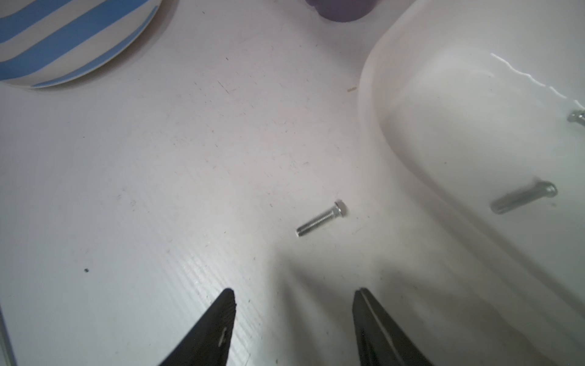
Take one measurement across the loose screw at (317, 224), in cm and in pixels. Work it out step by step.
Actual span: about 3.6 cm
Edge pixels: (300, 237), (345, 205)
Apparent span = sqrt((345 - 300)^2 + (237 - 205)^2) = 55 px
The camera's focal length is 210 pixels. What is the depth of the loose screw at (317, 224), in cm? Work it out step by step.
Distance from the camera = focal length * actual span / apparent span = 210 * 3.6 / 55 = 13.7 cm
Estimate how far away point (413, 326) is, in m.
0.115
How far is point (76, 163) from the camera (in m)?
0.165
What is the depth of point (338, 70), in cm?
16.5
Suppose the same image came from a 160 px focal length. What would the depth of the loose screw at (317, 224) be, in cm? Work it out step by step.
Distance from the camera = focal length * actual span / apparent span = 160 * 3.6 / 55 = 10.5 cm
